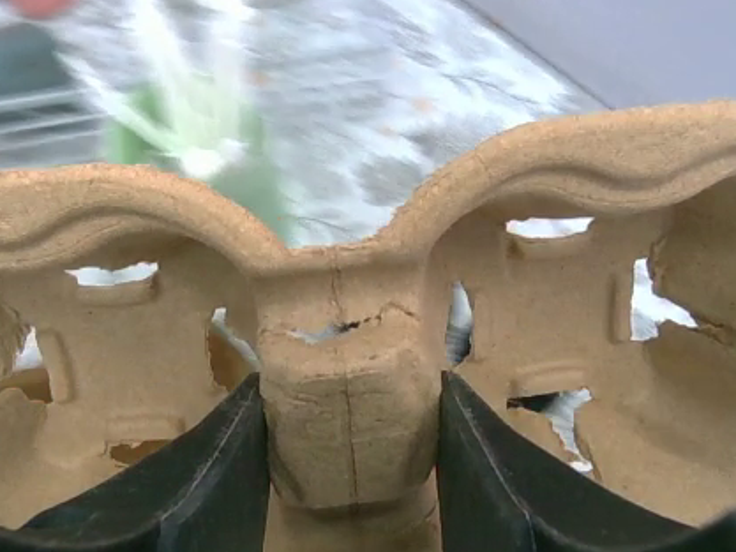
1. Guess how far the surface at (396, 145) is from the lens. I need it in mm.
644 millimetres
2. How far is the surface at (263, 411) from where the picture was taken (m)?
0.122 metres
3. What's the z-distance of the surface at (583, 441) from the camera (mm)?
159 millimetres
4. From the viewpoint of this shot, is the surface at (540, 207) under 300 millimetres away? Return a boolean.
true
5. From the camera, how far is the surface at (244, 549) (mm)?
100 millimetres
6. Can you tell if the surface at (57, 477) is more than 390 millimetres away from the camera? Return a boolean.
false
